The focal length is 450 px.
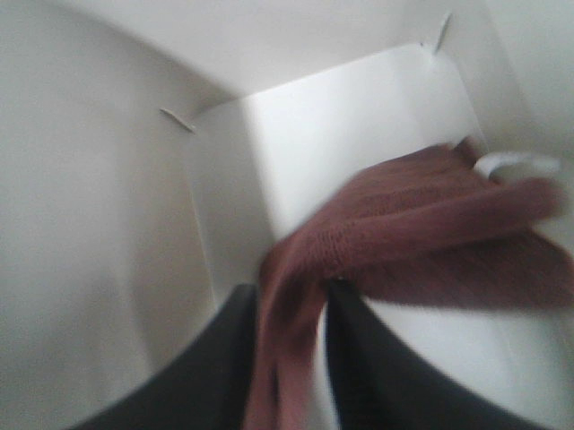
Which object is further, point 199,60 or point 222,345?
point 199,60

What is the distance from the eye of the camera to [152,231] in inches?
13.03

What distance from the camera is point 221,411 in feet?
0.26

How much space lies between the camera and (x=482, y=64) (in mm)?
324

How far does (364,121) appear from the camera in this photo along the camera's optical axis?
1.134 ft

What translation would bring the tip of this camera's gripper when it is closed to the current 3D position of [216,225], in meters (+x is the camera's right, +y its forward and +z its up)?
(-0.056, 0.232, 0.011)

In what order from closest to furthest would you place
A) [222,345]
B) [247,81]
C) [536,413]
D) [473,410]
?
1. [473,410]
2. [222,345]
3. [536,413]
4. [247,81]

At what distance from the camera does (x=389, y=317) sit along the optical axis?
1.039 feet

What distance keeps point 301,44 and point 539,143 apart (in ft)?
0.58

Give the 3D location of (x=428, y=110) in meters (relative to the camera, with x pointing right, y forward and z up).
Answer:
(0.106, 0.338, 0.067)

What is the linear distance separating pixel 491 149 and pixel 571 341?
0.14m

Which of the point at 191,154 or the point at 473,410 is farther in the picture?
the point at 191,154

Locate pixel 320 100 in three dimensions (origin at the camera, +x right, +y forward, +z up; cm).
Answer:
(2.6, 35.5, 7.8)

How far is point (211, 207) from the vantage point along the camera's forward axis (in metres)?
0.36

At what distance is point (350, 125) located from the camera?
1.138ft

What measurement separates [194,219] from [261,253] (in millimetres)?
61

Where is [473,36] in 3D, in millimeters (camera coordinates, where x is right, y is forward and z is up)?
(134, 325, 117)

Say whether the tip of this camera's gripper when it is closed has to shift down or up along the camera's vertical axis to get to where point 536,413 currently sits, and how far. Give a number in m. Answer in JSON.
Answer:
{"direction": "down", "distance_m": 0.106}

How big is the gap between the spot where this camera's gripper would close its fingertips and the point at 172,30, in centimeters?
22.4

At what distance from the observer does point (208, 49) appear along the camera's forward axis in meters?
0.31

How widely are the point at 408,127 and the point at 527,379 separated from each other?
0.19 metres

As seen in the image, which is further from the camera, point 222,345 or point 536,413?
point 536,413

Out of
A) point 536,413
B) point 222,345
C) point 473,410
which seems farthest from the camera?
point 536,413

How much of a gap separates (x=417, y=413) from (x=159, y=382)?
0.133 ft

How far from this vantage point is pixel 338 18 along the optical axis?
0.999 feet

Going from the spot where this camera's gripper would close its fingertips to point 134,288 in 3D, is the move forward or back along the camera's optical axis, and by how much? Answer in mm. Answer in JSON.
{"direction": "forward", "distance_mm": 194}

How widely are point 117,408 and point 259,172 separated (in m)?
0.29
